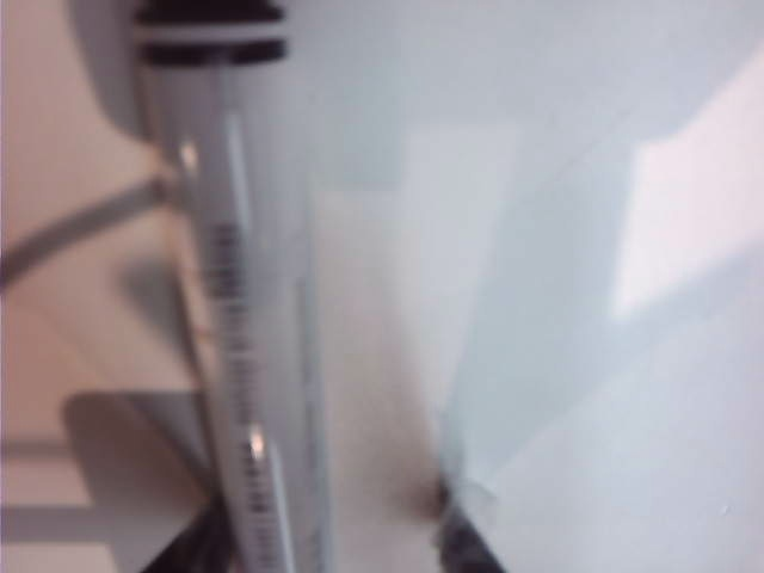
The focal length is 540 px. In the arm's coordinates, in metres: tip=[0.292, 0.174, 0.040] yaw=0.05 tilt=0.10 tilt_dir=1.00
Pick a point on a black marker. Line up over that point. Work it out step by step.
Black marker: at (233, 300)
Where the gripper would land: (338, 495)
Error right in the picture ~ -0.012 m
Error up in the picture ~ 0.042 m
Picture right, in the arm's axes = (cos(yaw), sin(yaw)) = (cos(0.05), sin(0.05)) = (0.999, 0.050)
Picture up, in the arm's axes = (-sin(yaw), cos(yaw)) = (-0.050, 0.999)
Move = error right * picture right + error up * picture up = -0.012 * (0.999, 0.050) + 0.042 * (-0.050, 0.999) = (-0.014, 0.041) m
New position = tip + move = (0.292, 0.174) + (-0.014, 0.041) = (0.278, 0.215) m
Distance to move = sqrt((-0.014)**2 + 0.041**2) = 0.043 m
Lined up already (within 0.02 m)? 0.043 >= 0.02, so no
